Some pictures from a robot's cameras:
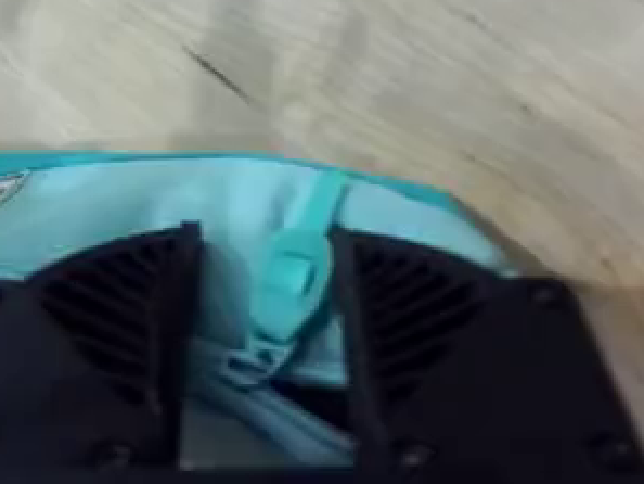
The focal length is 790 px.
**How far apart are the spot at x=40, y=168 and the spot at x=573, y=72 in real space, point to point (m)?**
0.178 meters

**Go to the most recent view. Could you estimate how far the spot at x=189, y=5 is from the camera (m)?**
0.292 meters

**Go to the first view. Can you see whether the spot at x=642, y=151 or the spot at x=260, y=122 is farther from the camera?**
the spot at x=260, y=122

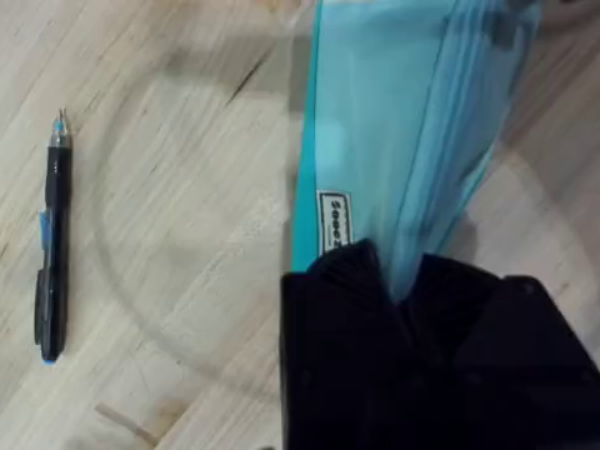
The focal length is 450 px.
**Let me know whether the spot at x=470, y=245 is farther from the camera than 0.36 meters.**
no

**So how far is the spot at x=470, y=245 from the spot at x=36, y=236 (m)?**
0.250 meters

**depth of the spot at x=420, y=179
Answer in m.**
0.179 meters

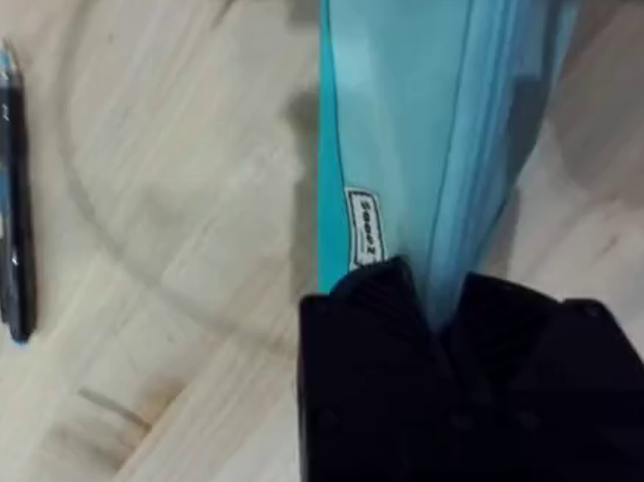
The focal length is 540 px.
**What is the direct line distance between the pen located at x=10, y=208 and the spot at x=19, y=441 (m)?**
0.141 meters

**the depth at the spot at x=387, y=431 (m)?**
0.122 meters

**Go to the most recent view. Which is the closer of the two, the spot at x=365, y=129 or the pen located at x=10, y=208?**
the spot at x=365, y=129

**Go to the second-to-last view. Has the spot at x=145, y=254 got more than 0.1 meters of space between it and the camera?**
yes

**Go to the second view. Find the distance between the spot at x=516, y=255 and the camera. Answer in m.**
0.263 meters

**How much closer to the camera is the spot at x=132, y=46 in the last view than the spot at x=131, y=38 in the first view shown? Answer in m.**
0.063 meters

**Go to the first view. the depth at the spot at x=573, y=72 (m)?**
0.246 meters

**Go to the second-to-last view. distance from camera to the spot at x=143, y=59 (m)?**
0.244 meters

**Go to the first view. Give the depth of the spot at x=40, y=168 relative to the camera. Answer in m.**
0.268 meters

